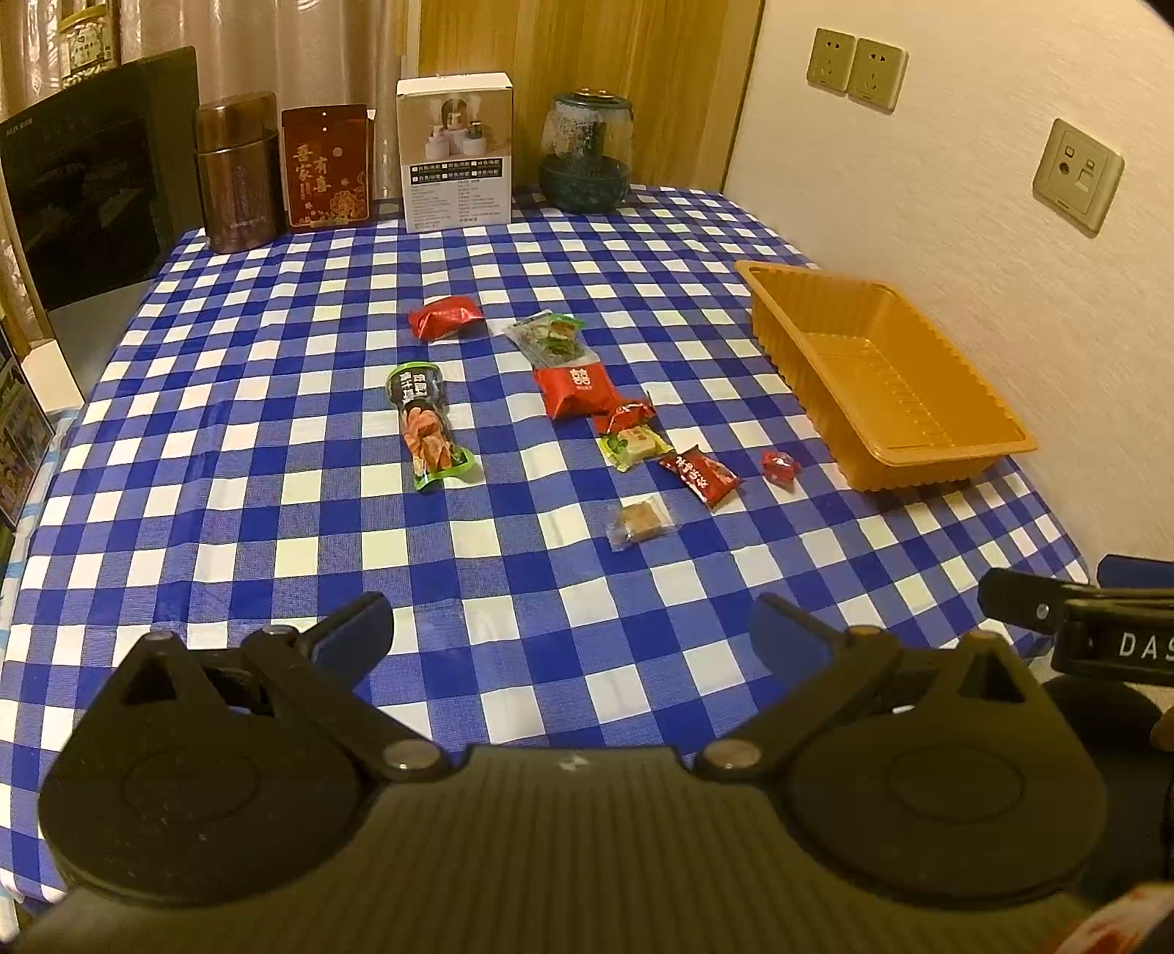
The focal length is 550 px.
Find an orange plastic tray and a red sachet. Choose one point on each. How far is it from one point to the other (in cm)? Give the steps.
Orange plastic tray: pixel (902, 412), depth ≈ 45.7 cm
Red sachet: pixel (438, 319), depth ≈ 45.4 cm
Gap in the image plane ≈ 44.0 cm
Depth gap = 45.7 - 45.4 = 0.3 cm
Total distance = sqrt(gap in the image plane^2 + depth gap^2) = sqrt(44.0^2 + 0.3^2) = 44.0 cm
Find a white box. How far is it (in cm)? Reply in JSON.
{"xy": [454, 120], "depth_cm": 52.5}
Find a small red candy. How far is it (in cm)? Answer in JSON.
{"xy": [780, 468], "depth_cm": 36.6}
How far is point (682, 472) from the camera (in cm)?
36.1
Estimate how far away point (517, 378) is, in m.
0.429
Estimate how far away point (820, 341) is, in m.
0.523
